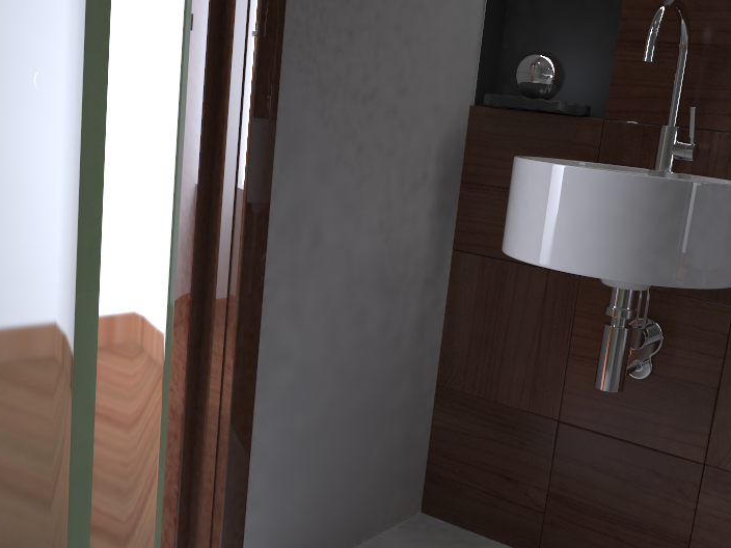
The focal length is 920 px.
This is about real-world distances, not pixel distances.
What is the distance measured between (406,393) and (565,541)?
0.47 metres

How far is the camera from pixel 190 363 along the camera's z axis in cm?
158

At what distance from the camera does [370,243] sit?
1805mm

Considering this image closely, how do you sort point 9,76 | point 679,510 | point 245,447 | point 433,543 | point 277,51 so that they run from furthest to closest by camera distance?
point 433,543
point 679,510
point 245,447
point 277,51
point 9,76

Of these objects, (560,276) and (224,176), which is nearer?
(224,176)

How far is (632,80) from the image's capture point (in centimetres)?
178

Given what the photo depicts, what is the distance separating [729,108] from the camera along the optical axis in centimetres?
167

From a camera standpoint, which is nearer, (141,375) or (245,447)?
(141,375)

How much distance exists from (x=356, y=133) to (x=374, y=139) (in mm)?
56

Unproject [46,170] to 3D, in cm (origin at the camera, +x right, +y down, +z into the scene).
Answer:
(-12, -4, 35)

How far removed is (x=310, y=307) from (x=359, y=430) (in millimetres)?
341

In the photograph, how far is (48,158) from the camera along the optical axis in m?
0.35

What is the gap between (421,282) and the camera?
198 cm

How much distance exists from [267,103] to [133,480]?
115 centimetres

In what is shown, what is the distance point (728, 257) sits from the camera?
1.44 meters

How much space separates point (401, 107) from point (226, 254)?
494mm

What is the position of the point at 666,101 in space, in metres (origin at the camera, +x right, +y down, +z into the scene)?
(0.57, -0.33, 1.74)

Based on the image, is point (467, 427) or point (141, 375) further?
point (467, 427)

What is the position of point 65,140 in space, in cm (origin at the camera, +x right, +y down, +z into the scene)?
(-11, -5, 36)

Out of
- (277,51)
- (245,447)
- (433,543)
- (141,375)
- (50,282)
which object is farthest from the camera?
(433,543)

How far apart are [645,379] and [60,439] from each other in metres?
1.59

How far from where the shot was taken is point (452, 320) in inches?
81.6

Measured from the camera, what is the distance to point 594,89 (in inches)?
76.8
